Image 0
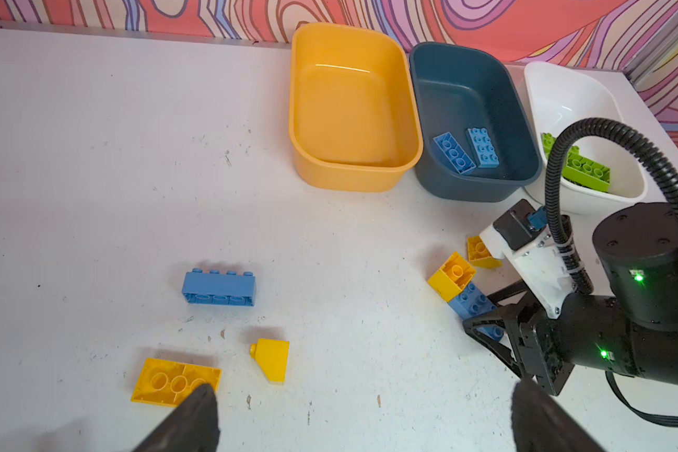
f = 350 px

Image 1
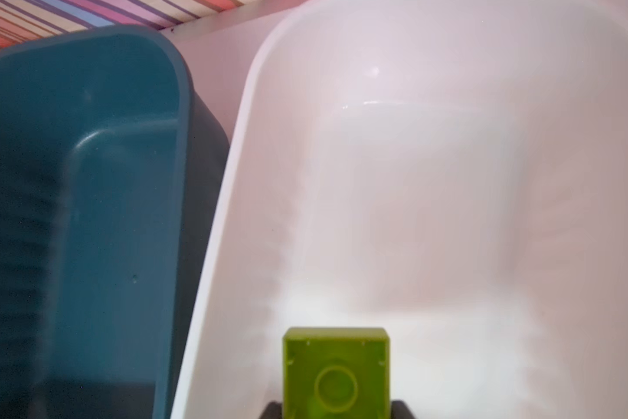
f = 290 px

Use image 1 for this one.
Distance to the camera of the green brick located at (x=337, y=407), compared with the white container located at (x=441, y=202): closer.
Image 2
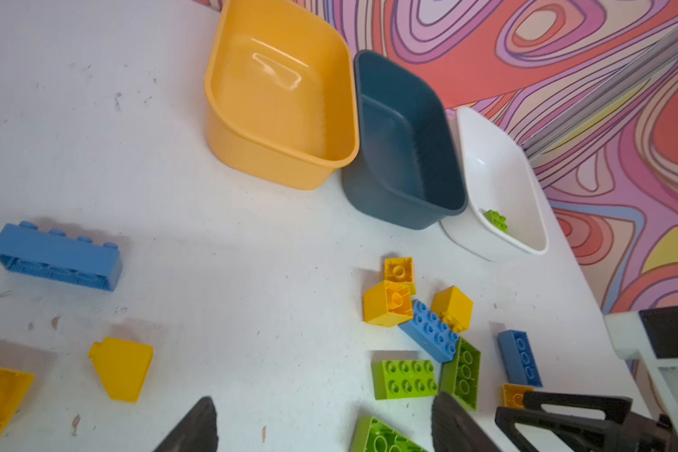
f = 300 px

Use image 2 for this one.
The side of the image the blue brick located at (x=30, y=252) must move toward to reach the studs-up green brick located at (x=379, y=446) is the right.
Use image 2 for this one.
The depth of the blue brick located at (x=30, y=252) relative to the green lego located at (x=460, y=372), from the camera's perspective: closer.
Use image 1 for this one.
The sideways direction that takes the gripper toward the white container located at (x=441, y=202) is right.
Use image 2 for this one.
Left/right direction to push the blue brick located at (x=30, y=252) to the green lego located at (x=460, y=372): right.
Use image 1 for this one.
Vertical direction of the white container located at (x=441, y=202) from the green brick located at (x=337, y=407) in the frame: up
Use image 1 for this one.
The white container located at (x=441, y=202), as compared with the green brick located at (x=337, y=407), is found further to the right in the image.
